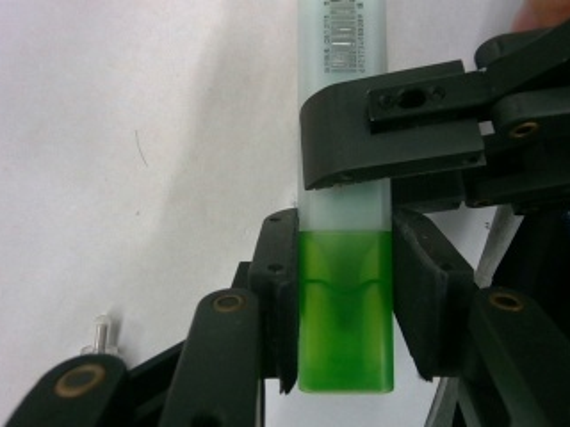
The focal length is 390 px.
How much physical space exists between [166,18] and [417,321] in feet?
0.497

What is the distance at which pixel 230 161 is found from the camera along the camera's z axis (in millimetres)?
160

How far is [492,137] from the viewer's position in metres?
0.075

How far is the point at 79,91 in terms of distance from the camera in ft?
0.508

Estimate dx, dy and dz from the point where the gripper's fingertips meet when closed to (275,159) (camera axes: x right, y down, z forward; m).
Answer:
(-0.021, -0.030, 0.049)

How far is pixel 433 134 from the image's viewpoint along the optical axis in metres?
0.068

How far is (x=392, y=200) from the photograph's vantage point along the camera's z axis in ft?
0.304

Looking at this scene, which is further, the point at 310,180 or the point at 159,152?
the point at 159,152

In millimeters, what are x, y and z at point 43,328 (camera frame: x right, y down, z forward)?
(-89, 43, 149)

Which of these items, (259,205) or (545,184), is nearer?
(545,184)

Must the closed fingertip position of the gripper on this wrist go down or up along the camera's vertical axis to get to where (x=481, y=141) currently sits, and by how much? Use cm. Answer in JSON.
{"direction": "up", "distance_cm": 2.0}

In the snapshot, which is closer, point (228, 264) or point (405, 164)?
point (405, 164)

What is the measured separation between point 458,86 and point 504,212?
5.18 inches

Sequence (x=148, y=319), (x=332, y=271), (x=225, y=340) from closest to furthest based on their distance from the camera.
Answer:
(x=225, y=340) → (x=332, y=271) → (x=148, y=319)

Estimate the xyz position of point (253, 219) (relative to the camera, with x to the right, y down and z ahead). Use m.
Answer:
(-0.012, 0.003, 0.160)

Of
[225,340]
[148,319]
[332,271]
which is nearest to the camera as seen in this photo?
[225,340]

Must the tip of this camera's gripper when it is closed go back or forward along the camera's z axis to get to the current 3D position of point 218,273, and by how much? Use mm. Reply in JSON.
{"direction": "forward", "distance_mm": 45}

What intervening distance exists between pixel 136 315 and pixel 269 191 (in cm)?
7.1

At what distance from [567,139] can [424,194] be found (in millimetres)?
37

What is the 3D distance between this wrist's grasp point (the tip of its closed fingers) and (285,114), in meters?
0.073

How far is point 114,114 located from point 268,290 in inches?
4.66

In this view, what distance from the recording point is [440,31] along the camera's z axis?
0.174 metres

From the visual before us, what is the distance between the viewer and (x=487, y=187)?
0.313ft

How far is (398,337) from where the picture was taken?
16.5 cm

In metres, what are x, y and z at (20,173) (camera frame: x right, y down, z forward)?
(-0.099, -0.015, 0.151)

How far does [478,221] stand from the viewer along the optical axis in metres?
0.171

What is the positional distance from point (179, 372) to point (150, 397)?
0.016 meters
